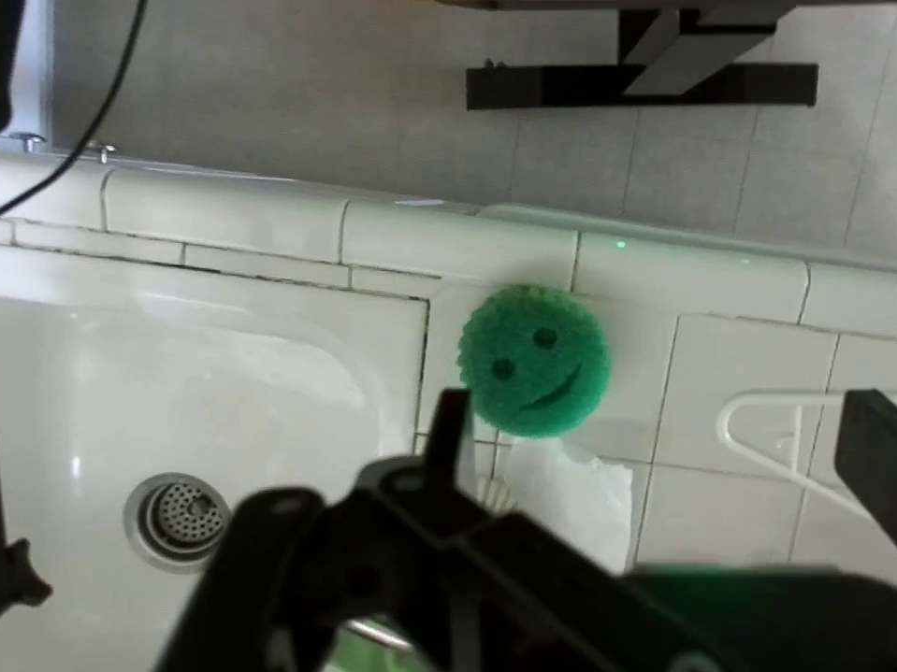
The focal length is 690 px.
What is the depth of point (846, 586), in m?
0.09
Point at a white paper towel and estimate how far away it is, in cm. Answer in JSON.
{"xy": [572, 500], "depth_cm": 45.6}
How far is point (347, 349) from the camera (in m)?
0.47
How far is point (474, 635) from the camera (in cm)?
9.9
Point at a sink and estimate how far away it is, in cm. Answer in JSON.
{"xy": [209, 373], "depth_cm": 66.5}
